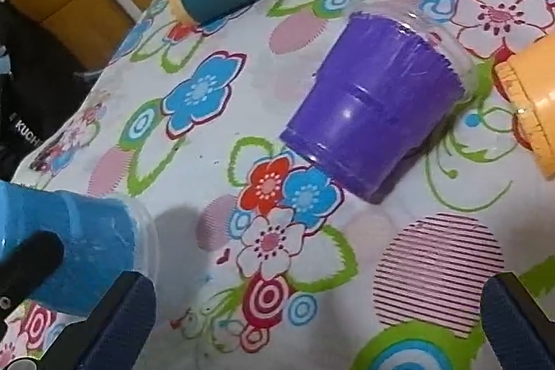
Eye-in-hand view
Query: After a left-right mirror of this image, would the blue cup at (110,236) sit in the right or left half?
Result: right
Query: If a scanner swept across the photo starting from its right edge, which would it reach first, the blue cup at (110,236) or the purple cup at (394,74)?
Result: the purple cup
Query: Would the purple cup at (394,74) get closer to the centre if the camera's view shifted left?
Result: no
